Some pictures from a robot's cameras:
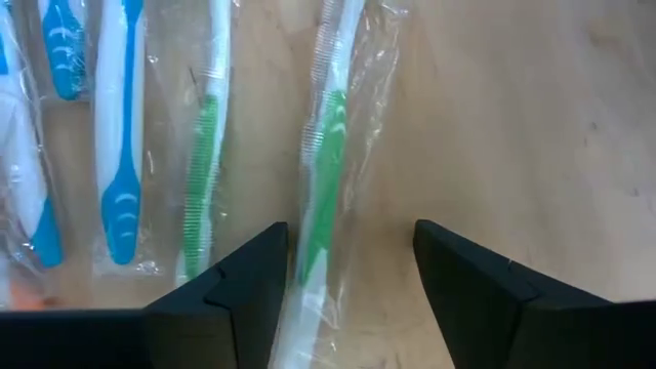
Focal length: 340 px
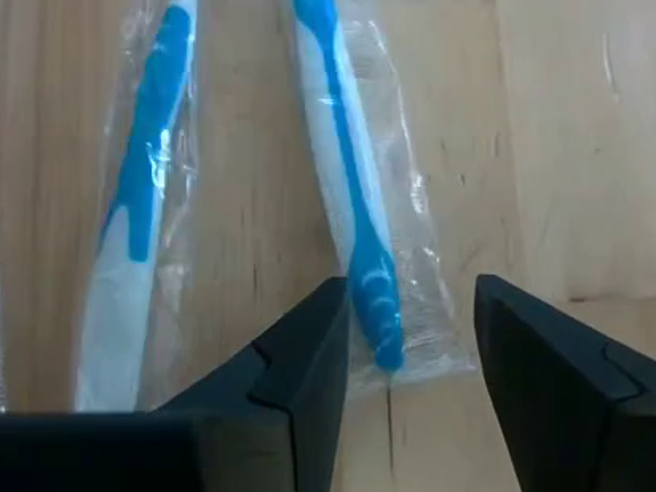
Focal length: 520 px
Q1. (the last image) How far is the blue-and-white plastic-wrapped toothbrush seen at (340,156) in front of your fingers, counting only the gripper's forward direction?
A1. 0.017 m

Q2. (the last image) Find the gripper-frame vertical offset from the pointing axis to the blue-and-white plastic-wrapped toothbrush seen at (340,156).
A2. 0.027 m up

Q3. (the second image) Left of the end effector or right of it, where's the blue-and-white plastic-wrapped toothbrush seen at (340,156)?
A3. left

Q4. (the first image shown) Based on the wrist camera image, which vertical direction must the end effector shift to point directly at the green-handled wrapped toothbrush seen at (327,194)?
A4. up

